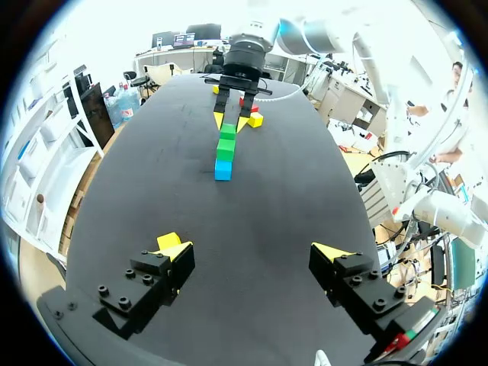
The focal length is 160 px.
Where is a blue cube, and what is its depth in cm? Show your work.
Pixel: (223, 167)
Edge pixels: (223, 161), (223, 180)
Apparent size = 180 − 161 = 19 px
Real size ≈ 3.6 cm
Depth = focal length × real size ÷ apparent size = 160 × 3.6 ÷ 19 = 30.3 cm
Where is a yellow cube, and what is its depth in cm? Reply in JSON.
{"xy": [168, 240], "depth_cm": 20.0}
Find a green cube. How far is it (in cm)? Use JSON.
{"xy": [226, 146], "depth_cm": 28.1}
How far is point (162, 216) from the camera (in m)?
0.25
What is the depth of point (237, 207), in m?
0.28
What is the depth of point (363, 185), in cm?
102.7
